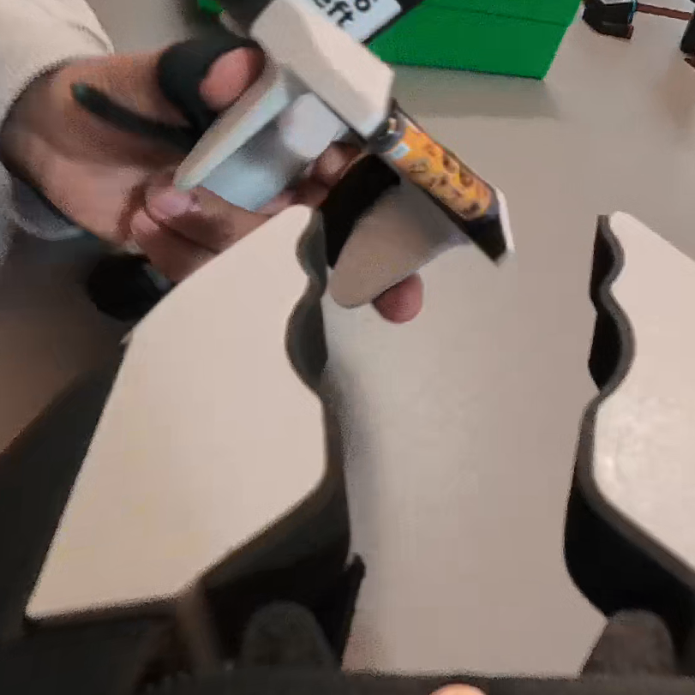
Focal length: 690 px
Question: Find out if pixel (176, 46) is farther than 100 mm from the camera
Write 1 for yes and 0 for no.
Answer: 1

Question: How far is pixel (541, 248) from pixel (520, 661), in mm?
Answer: 219 mm

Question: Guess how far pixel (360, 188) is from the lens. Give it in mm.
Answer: 232 mm

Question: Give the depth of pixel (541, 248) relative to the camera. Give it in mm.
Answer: 364 mm

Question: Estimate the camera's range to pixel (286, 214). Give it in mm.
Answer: 124 mm

